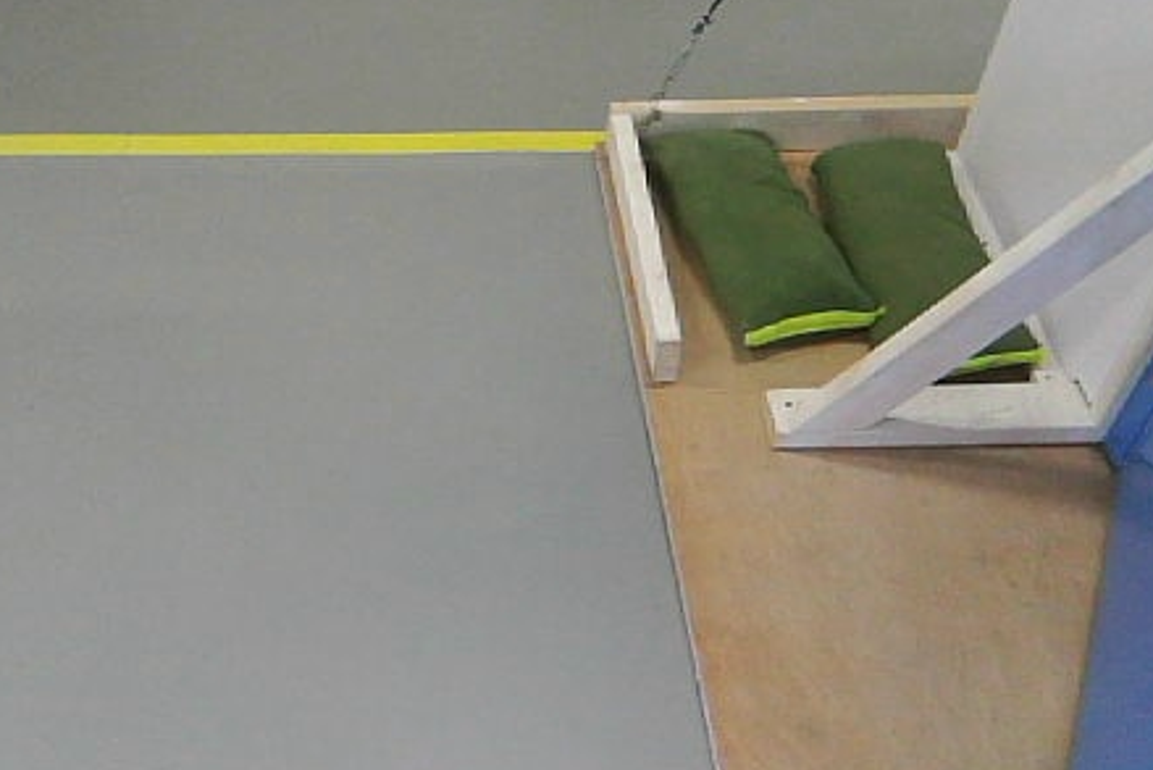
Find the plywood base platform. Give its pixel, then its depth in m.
(891, 647), 1.498 m
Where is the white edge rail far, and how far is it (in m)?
(936, 116), 2.036 m
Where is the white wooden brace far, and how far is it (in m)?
(907, 408), 1.665 m
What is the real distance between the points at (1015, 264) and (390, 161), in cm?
99.9
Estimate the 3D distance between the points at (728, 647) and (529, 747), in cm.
26.1
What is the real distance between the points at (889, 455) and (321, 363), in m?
0.771
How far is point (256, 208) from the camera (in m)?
2.027
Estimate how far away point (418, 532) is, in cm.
160.9
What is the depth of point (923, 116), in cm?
204.2
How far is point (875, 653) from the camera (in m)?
1.492
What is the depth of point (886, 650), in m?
1.495
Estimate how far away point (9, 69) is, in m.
2.308
